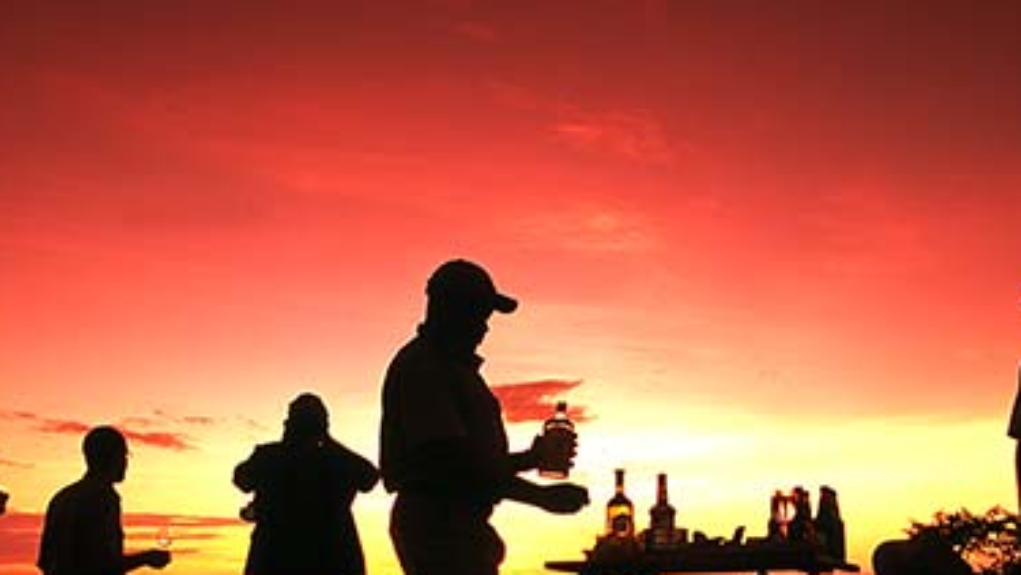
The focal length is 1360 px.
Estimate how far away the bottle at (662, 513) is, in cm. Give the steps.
Edge pixels: (661, 472), (663, 546)
Physical size ~ 33.9 cm
Size in pixels = sqrt((663 - 661)**2 + (546 - 472)**2) = 74 px
Depth = focal length * physical size / size in pixels = 1360 * 33.9 / 74 = 623.0 cm
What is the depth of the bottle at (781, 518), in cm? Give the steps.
Edge pixels: (782, 490), (777, 540)
Physical size ~ 22.6 cm
Size in pixels = sqrt((782 - 777)**2 + (540 - 490)**2) = 50 px
Depth = focal length * physical size / size in pixels = 1360 * 22.6 / 50 = 614.7 cm
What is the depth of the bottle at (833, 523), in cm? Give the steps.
Edge pixels: (826, 485), (835, 560)
Physical size ~ 34.1 cm
Size in pixels = sqrt((835 - 826)**2 + (560 - 485)**2) = 76 px
Depth = focal length * physical size / size in pixels = 1360 * 34.1 / 76 = 610.2 cm
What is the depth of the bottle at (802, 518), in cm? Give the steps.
Edge pixels: (803, 487), (801, 542)
Physical size ~ 24.5 cm
Size in pixels = sqrt((803 - 801)**2 + (542 - 487)**2) = 55 px
Depth = focal length * physical size / size in pixels = 1360 * 24.5 / 55 = 605.8 cm
